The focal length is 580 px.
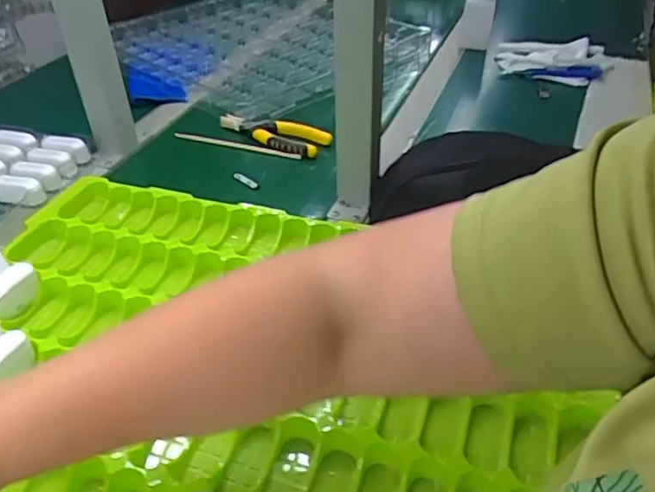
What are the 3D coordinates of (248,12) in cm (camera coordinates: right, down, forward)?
(-15.5, -45.9, 114.0)

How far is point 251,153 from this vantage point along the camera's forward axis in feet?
2.529

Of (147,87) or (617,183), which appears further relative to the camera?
(147,87)

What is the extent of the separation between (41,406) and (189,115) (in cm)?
59.3

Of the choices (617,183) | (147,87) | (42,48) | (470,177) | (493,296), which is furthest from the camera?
(42,48)

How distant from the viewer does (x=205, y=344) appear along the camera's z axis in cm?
31.1

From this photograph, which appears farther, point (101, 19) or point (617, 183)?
point (101, 19)

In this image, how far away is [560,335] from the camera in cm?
26.1

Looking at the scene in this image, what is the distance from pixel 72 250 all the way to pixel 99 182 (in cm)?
9.0

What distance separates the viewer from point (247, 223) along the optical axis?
24.87 inches

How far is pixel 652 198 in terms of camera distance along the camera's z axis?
233mm

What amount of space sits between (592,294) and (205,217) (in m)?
0.461

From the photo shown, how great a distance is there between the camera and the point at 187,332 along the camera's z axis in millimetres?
311

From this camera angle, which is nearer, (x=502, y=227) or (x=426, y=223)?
(x=502, y=227)

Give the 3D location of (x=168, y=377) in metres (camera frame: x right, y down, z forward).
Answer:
(-0.086, 0.070, 0.310)

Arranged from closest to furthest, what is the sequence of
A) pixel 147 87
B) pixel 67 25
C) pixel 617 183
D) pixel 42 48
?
pixel 617 183 → pixel 67 25 → pixel 147 87 → pixel 42 48

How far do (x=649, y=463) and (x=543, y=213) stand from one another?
0.357ft

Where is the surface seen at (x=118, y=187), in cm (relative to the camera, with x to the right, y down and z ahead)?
(-23.7, -6.6, 65.0)

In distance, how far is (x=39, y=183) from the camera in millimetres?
654

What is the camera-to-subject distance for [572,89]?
2.887 ft

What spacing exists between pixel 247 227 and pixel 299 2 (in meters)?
0.734

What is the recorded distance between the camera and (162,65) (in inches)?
35.88

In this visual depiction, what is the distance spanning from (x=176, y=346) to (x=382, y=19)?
442mm
